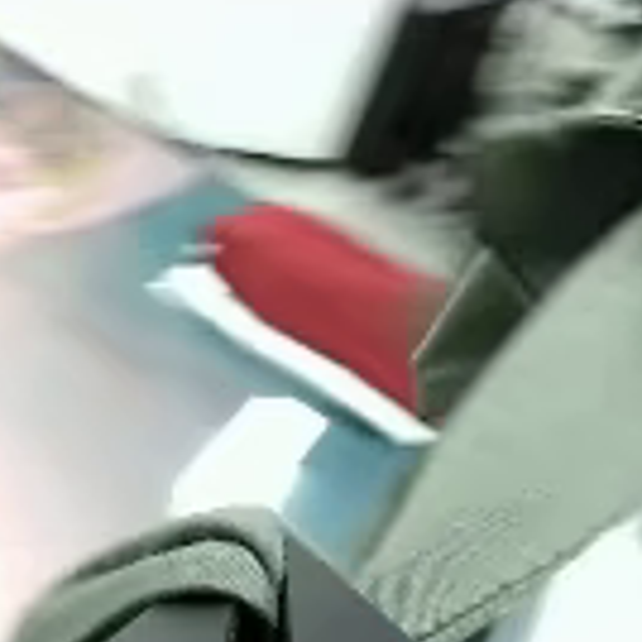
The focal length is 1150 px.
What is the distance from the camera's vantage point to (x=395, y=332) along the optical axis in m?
1.066

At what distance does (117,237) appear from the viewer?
1.105 meters

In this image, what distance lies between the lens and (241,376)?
3.373 feet

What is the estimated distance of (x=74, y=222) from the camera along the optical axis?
1097 millimetres

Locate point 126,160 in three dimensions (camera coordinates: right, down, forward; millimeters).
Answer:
(-203, -168, 1208)

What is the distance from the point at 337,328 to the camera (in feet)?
3.449

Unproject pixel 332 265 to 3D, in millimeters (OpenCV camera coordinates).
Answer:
(11, -52, 1093)

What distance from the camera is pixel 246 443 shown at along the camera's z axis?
3.172 ft

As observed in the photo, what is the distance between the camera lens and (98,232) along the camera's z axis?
110.0cm

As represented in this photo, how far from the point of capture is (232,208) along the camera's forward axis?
1.217m

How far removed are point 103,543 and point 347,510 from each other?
8.75 inches

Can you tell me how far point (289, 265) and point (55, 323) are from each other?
0.740 ft

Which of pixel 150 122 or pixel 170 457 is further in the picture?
pixel 150 122

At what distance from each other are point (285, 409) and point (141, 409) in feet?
0.450

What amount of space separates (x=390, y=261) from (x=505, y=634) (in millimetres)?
390

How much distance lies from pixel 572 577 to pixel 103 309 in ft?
1.550

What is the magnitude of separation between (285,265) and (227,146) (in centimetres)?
30.4

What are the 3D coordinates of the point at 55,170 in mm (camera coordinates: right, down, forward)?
(-265, -151, 1149)

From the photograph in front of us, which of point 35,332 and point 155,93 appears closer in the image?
point 35,332

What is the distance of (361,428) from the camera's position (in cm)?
103.6
